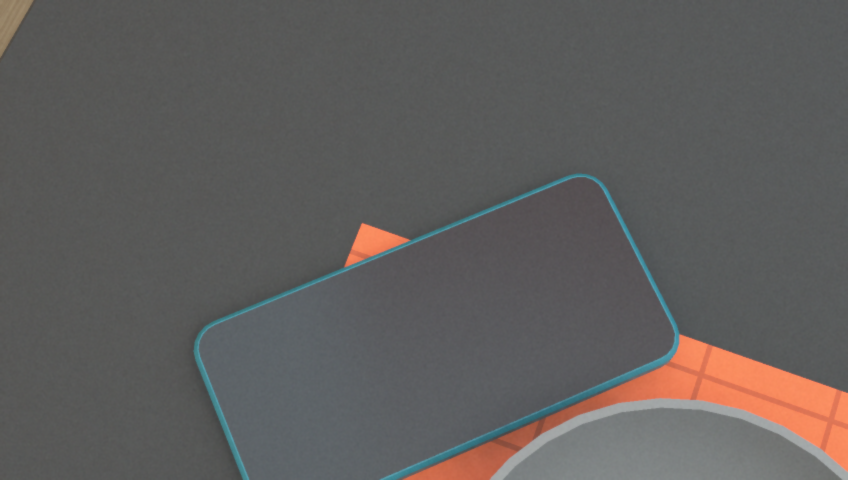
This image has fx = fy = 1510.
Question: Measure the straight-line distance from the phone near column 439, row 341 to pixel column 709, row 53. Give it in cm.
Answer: 15.6 cm.

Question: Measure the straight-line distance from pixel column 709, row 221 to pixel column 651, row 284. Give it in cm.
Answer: 3.7 cm.

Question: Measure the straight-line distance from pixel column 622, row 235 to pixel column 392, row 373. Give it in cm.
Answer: 9.7 cm.

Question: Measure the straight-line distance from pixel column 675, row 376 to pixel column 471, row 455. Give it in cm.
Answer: 7.8 cm.

